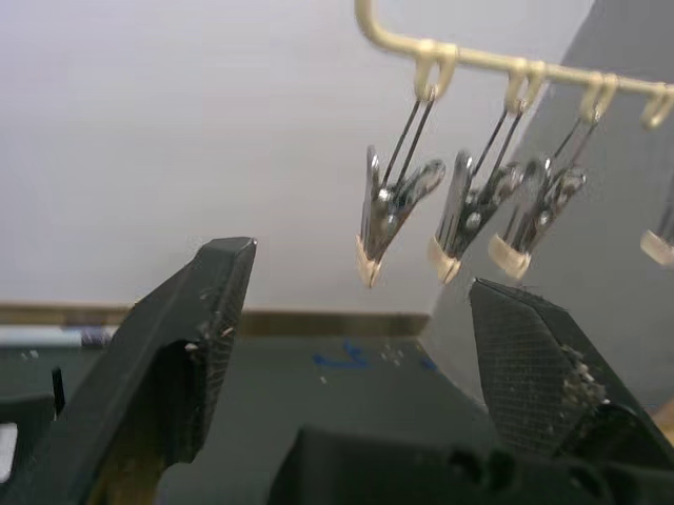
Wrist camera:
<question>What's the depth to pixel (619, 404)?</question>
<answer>Approximately 6.3 centimetres.</answer>
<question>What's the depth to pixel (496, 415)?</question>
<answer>Approximately 9.0 centimetres.</answer>
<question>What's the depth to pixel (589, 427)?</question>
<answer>Approximately 6.5 centimetres.</answer>
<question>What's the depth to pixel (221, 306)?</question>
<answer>Approximately 7.1 centimetres.</answer>
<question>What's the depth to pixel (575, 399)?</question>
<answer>Approximately 6.7 centimetres.</answer>
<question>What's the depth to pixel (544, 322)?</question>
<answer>Approximately 7.7 centimetres.</answer>
